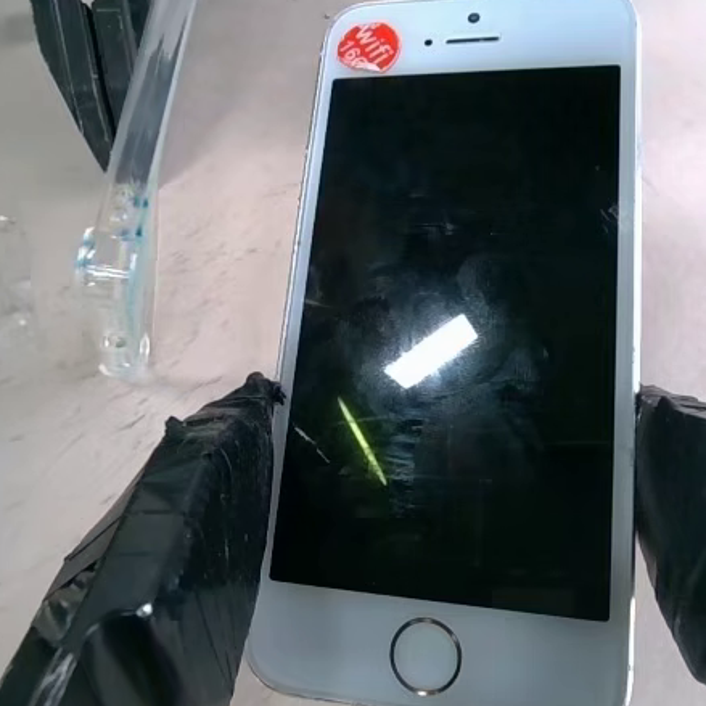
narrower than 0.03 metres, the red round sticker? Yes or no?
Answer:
yes
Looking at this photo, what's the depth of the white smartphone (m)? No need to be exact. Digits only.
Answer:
0.09
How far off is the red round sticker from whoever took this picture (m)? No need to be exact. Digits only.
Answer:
0.12
